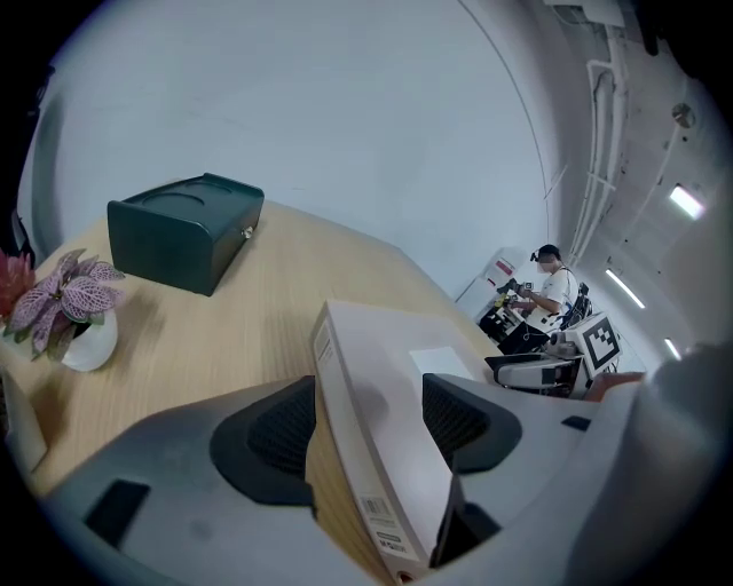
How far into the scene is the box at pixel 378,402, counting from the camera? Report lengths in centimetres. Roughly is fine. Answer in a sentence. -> It's roughly 10 cm from the lens.
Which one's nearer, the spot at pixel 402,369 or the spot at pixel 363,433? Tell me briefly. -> the spot at pixel 363,433
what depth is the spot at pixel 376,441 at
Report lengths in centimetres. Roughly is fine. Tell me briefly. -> 8 cm, roughly.
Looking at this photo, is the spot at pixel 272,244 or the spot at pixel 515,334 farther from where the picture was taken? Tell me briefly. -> Probably the spot at pixel 515,334.
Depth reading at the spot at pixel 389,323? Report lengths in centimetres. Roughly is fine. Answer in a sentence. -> I'd estimate 18 cm.
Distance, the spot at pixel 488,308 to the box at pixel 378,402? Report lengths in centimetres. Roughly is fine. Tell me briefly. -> 204 cm or so.
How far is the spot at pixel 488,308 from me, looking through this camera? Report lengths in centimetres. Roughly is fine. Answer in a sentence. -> The camera is 168 cm from the spot at pixel 488,308.
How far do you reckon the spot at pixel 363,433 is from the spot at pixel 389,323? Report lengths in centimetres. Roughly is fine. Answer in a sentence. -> I get 11 cm.
